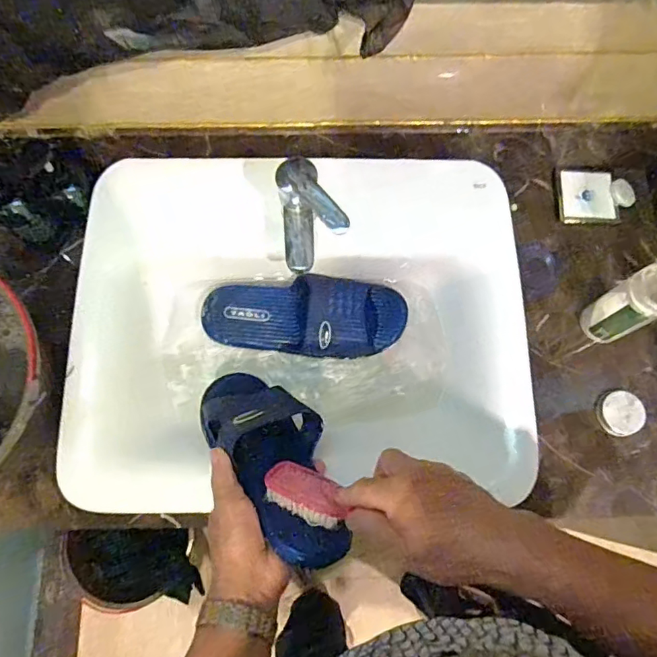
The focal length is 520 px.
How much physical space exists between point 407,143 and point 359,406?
37.5 centimetres

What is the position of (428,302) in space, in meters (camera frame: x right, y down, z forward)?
(0.134, -0.035, 0.691)

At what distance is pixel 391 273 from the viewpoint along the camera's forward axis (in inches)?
27.03

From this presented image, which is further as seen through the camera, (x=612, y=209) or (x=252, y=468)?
(x=612, y=209)

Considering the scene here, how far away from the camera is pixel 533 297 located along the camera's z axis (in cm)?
75.2

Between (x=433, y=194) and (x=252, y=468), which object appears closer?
(x=252, y=468)

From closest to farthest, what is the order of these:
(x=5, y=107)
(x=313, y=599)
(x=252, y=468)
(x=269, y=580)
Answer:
(x=269, y=580) < (x=252, y=468) < (x=5, y=107) < (x=313, y=599)

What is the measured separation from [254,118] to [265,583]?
57.7cm

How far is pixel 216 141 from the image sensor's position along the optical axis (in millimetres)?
741

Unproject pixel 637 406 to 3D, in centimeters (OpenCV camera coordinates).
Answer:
(41.5, 10.4, 69.3)

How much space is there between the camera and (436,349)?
2.251 ft

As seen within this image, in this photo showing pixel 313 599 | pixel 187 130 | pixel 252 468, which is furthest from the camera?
pixel 313 599

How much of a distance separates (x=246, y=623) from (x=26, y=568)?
43.12 inches

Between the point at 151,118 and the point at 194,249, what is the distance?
0.189m

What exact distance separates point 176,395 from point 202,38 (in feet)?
1.383

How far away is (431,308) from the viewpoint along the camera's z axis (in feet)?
2.264

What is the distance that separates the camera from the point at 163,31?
48.5 cm

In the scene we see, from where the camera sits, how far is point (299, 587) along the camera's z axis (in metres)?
1.262

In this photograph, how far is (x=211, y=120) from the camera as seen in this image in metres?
0.715

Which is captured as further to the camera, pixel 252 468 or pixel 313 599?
pixel 313 599

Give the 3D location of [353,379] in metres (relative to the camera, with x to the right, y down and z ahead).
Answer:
(0.034, 0.069, 0.706)

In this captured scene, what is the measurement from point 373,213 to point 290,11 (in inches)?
10.47

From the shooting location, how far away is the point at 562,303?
75.2 cm
